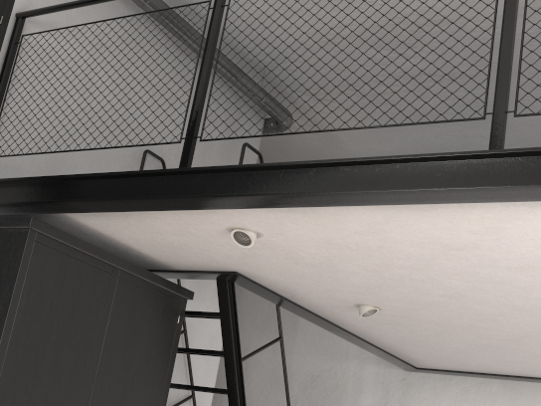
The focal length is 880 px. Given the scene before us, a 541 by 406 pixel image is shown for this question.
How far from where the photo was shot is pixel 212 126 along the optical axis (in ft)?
22.2

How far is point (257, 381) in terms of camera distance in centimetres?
830

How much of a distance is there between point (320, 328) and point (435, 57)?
9.54ft

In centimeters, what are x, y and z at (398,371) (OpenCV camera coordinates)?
(110, 146, 760)

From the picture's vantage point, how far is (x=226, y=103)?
692 cm

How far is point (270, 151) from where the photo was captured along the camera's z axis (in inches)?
344

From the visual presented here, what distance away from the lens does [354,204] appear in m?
3.61

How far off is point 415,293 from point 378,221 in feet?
4.04

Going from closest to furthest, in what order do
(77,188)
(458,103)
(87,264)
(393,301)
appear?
(77,188), (87,264), (393,301), (458,103)

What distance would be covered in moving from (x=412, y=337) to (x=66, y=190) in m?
2.85

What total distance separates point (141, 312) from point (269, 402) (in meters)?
3.37

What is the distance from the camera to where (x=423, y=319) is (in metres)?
5.55

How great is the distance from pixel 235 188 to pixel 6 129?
1.85m

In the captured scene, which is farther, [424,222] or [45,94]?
[45,94]

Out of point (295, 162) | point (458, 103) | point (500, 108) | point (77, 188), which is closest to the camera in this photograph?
point (500, 108)

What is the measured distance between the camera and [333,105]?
24.5 feet

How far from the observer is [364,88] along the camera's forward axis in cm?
707

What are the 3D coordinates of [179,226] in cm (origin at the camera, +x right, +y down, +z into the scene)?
(-46, 12, 444)

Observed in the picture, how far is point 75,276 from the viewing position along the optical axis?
183 inches

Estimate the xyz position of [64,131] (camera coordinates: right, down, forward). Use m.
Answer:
(-1.27, -0.44, 5.44)

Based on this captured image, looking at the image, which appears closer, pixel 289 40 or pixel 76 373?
pixel 76 373

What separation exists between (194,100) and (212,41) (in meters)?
0.31

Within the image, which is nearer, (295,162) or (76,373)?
(295,162)
